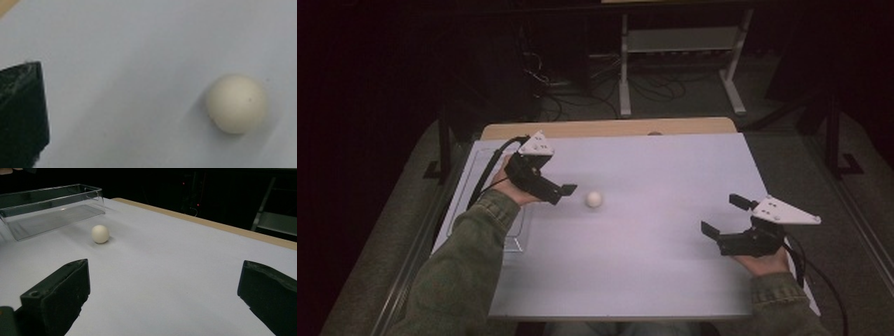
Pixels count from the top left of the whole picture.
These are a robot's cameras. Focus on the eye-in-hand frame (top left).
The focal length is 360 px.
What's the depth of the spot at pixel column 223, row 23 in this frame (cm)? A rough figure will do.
30
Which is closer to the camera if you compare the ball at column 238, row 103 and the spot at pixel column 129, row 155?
ball at column 238, row 103
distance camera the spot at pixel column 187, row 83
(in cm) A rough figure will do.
28
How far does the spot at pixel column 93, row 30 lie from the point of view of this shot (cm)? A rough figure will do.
33
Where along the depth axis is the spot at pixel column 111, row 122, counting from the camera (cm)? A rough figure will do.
28
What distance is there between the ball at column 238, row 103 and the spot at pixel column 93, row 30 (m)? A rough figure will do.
0.16
